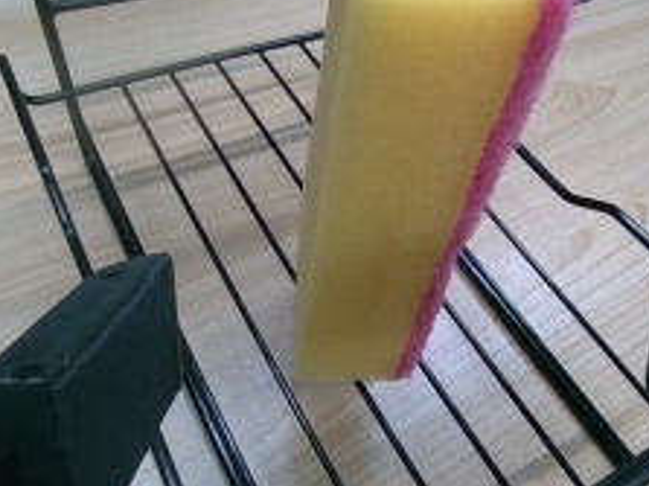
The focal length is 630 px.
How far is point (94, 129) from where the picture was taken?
0.843 feet

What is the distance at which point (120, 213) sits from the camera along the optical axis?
229mm

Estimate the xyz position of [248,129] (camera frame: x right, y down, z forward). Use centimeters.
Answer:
(-3.1, -4.7, 26.6)

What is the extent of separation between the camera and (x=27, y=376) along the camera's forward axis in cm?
6.6

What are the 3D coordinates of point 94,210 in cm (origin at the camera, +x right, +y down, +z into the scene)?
(-8.3, -1.1, 23.2)

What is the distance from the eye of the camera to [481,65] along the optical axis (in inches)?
3.46

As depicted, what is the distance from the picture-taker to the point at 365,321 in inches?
5.52

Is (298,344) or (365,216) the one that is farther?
(298,344)

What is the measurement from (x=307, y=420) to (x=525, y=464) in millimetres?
68

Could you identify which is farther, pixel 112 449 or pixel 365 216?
pixel 365 216

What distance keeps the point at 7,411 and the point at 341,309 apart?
0.264 ft

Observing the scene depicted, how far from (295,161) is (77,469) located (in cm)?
19.9

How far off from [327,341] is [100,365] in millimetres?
80

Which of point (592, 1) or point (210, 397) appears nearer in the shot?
point (210, 397)

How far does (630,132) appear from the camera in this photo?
29.1 centimetres

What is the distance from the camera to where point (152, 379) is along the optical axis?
3.40 inches

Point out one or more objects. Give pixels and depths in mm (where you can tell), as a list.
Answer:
- black wire rack [551,388]
- sponge [432,126]: 97 mm

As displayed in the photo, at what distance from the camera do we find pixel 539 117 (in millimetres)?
290
